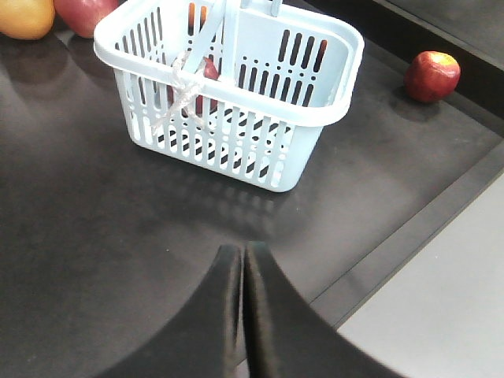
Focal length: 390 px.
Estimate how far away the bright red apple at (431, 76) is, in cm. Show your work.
Actual size ≈ 7.5 cm
Opposite edges: (410, 66), (454, 88)
Apparent size = √((454 − 410)² + (88 − 66)²) = 49 px
Depth = focal length × actual size / apparent size = 390 × 7.5 / 49 = 59.7 cm
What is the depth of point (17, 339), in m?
0.332
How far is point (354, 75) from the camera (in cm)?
40.7
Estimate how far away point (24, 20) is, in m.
0.572
